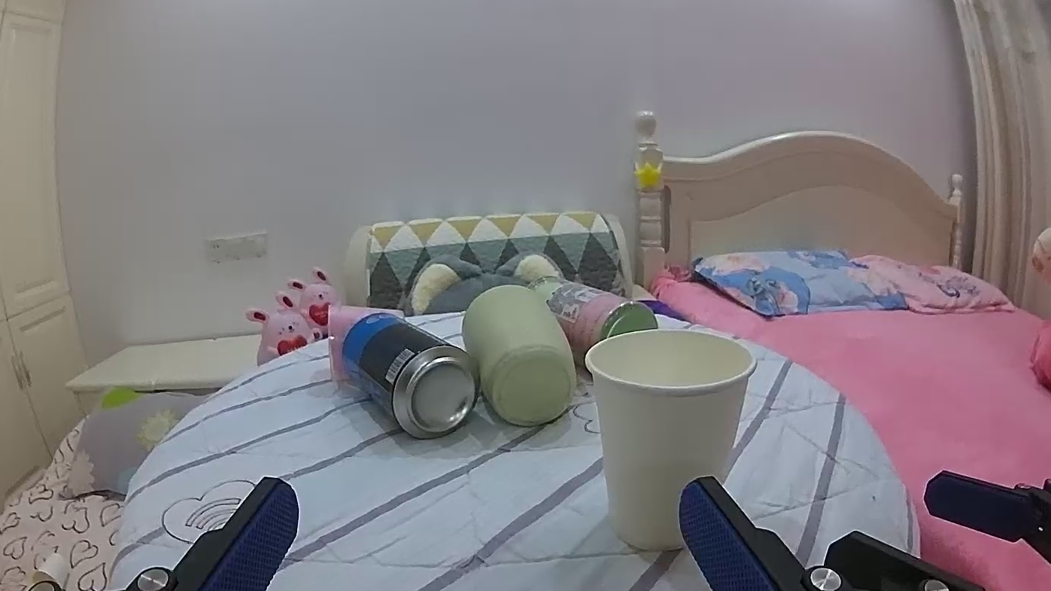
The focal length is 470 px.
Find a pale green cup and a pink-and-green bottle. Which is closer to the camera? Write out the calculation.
Pale green cup: at (519, 357), depth ≈ 29.3 cm
Pink-and-green bottle: at (594, 312), depth ≈ 35.4 cm
Comparison: 29.3 < 35.4
Answer: pale green cup
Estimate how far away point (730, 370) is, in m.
0.182
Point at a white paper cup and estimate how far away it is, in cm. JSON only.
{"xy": [669, 432], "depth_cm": 16.1}
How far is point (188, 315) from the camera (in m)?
1.399
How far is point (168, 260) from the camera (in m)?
1.328
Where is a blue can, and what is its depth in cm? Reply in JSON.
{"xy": [414, 376], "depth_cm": 28.2}
